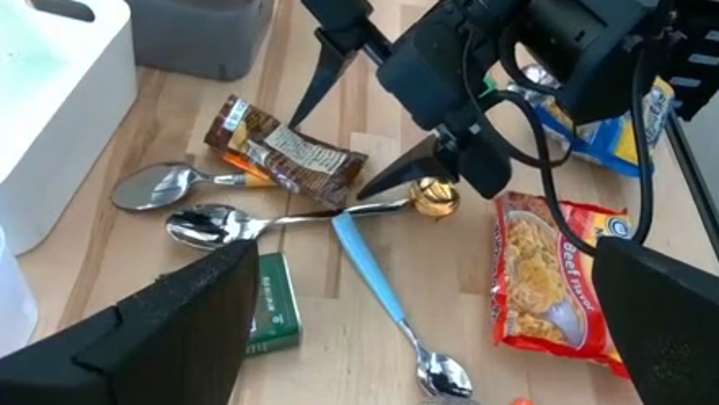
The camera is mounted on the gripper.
In the gripper's frame of reference, is the green packet at 276,315 up or down from the jaws' axis, and how much (millimetres)? Answer in JSON. Use signs: + is down. -> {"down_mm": 142}
Looking at the image, is the green packet at 276,315 situated on the gripper's left or right? Answer in JSON. -> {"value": "left"}
If the end effector travels 90 mm straight along where it's pointed, does it stop short of the green packet at 276,315? Answer in JSON. -> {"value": true}
